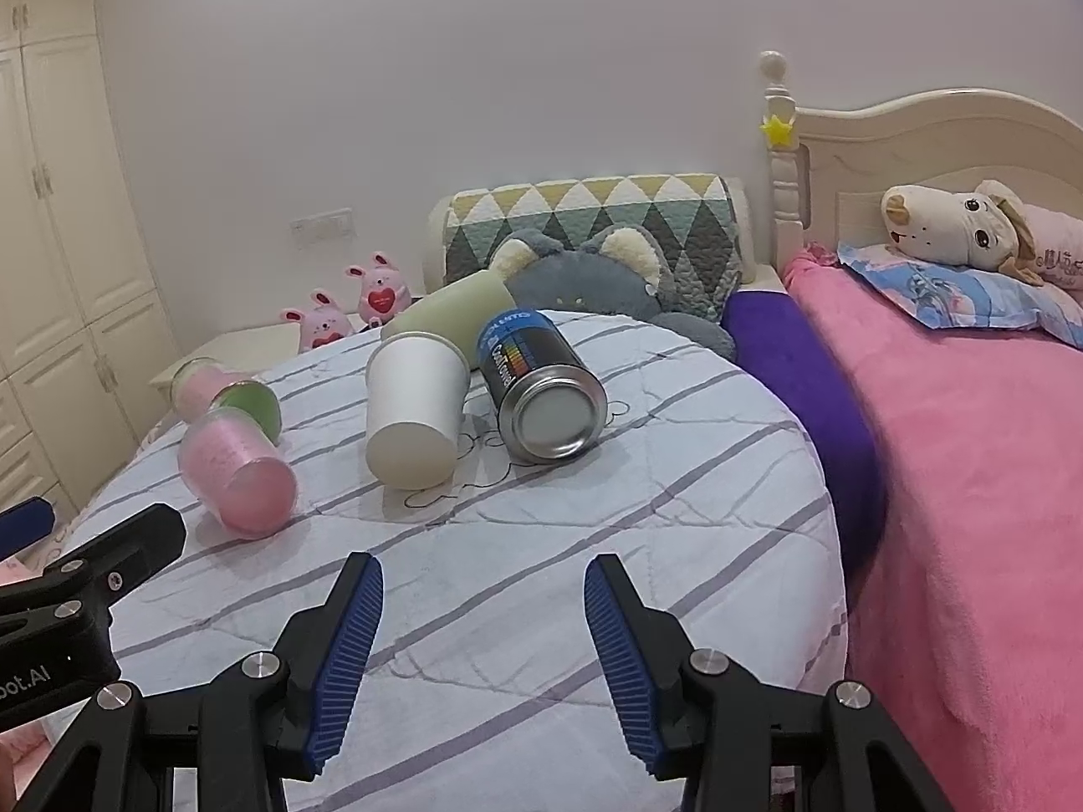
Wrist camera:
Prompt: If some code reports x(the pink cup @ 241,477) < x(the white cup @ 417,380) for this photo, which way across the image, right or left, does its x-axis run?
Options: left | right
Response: right

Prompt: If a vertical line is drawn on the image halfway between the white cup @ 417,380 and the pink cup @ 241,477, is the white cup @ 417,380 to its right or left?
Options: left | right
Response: right

